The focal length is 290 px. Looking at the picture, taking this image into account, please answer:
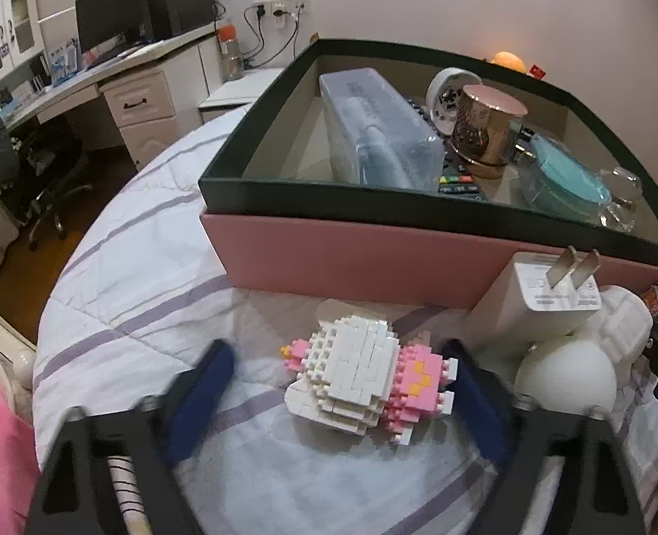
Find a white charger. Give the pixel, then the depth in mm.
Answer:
(545, 292), 75 mm

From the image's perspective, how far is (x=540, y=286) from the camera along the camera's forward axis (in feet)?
0.25

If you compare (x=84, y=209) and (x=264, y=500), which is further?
(x=84, y=209)

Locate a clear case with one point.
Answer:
(379, 131)

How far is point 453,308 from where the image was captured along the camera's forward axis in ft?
0.39

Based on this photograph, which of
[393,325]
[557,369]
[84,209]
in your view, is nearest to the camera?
[557,369]

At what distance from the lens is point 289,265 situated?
11.0 centimetres

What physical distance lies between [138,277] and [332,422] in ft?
0.39

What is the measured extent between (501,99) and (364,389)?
18.5cm

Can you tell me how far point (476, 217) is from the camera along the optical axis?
0.08 meters

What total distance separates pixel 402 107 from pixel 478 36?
4.243 feet

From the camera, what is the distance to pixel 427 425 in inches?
3.62

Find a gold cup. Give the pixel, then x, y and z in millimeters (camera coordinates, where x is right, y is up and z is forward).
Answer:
[484,131], at (95, 83, 147)

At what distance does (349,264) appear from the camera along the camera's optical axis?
10.4 centimetres

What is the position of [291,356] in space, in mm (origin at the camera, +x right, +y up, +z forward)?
(-13, -30, 96)

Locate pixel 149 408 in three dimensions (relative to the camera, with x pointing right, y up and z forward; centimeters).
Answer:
(-5.2, -4.0, 6.5)

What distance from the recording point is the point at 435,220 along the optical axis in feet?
0.27

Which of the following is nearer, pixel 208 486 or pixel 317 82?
pixel 208 486

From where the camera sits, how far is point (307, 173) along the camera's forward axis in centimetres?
16.8

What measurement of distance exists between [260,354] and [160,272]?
0.07m
